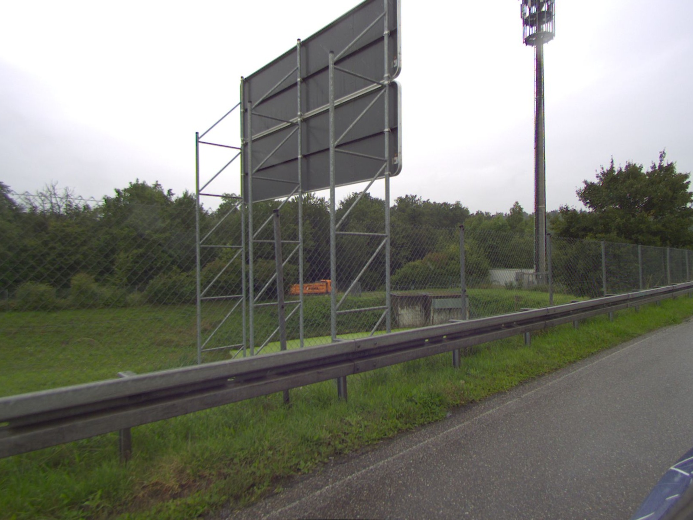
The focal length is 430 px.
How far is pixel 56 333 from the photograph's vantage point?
105 feet

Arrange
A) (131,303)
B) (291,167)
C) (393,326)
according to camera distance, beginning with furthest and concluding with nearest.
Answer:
(393,326), (131,303), (291,167)

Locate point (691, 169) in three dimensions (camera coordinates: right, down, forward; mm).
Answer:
(19588, -4936, 24731)

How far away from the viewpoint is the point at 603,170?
81.8 feet

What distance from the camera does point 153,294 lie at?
3904cm

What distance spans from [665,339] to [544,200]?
2490 inches

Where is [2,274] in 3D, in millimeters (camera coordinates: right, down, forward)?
(-38530, 1520, 47449)

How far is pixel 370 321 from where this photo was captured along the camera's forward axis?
4592 cm

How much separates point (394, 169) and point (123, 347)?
109ft

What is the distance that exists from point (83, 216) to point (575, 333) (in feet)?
226

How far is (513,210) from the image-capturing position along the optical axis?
7860 cm

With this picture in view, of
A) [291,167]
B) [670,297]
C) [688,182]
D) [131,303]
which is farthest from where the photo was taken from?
[131,303]

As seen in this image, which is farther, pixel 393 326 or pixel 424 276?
pixel 424 276

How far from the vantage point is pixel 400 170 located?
5831mm

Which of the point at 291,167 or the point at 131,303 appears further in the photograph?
the point at 131,303

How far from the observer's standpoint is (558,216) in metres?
27.3

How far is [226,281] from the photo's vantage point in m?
43.3

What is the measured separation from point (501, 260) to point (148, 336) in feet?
173

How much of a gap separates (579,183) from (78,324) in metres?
37.2

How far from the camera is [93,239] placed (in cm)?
5867

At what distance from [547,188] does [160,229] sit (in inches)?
2207

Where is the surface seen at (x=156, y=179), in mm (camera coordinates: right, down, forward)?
(-30873, -12563, 69092)
